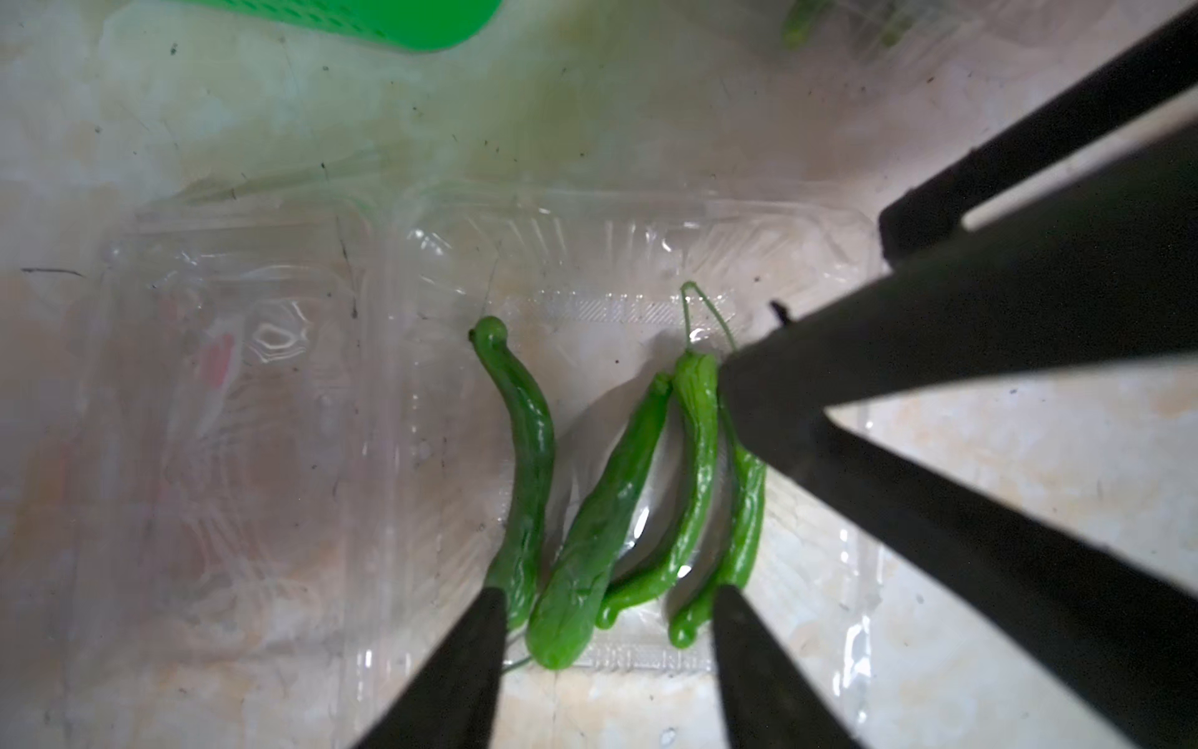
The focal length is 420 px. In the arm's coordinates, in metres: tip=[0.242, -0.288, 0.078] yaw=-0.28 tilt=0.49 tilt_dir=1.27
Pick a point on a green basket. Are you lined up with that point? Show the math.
Green basket: at (422, 29)
Going straight down, the gripper lands at: (600, 534)
Gap right in the picture ≈ -0.063 m
Gap up in the picture ≈ 0.163 m
Picture right, in the arm's axes = (cos(yaw), sin(yaw)) = (cos(-0.28), sin(-0.28)) = (0.961, -0.276)
Picture up, in the arm's axes = (-sin(yaw), cos(yaw)) = (0.276, 0.961)
Move = gap right × picture right + gap up × picture up = -0.063 × (0.961, -0.276) + 0.163 × (0.276, 0.961) = (-0.016, 0.174) m
New position = tip + move = (0.242, -0.288) + (-0.016, 0.174) = (0.226, -0.114) m
Length of the move = √((-0.016)² + 0.174²) = 0.175 m
Lined up (within 0.02 m)? 0.175 ≥ 0.02, so no
